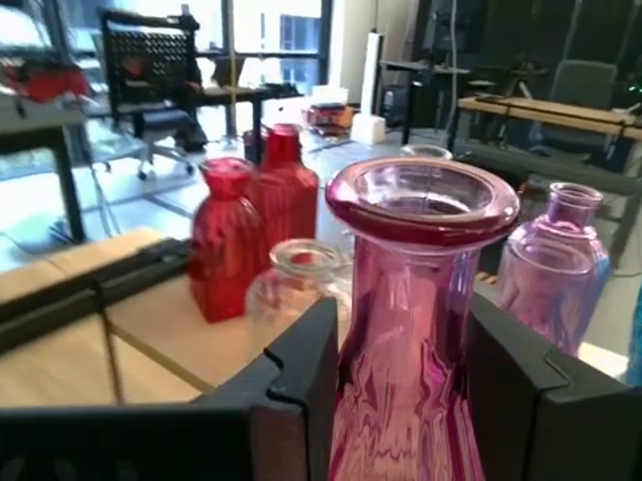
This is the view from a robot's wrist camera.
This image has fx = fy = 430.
(1) Given 0.04 meters, is the pink-purple vase near x=407, y=334 nearer the camera than that? True or false?
Solution: false
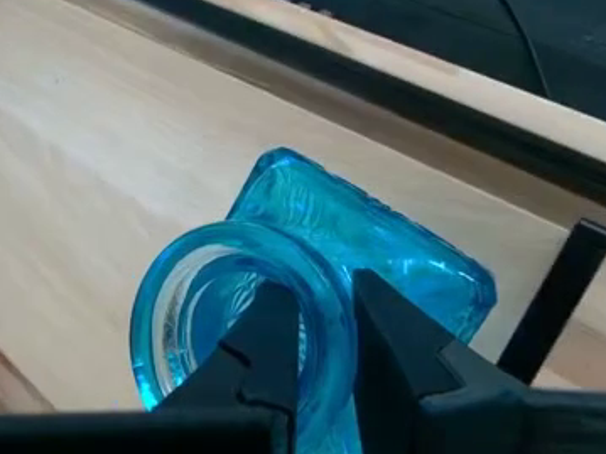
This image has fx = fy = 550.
(2) Given 0.2 meters, is the spot at x=384, y=262 nearer the camera than that? True or false?
Solution: true
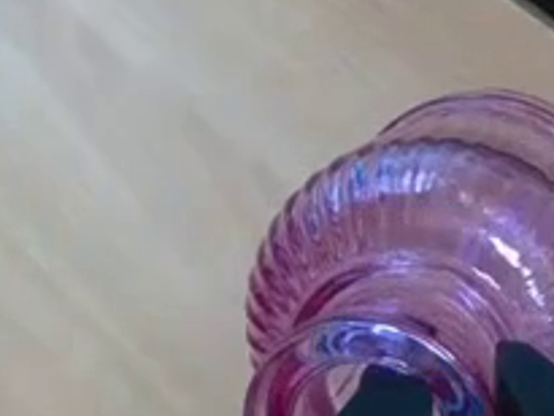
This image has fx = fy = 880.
(3) Given 0.056 meters, is the pink vase near x=433, y=301 nearer the camera than that? True or false?
Solution: false
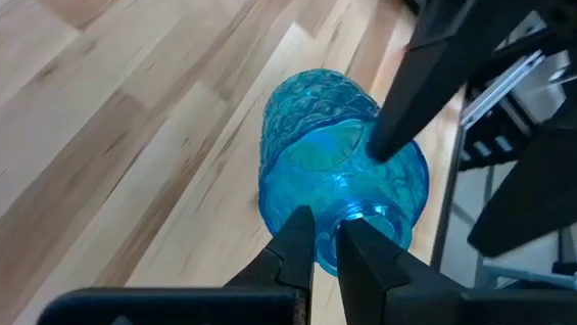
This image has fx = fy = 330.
(4) Given 0.08 meters, is the teal vase near x=337, y=173 nearer the camera than that? True or false?
Solution: false
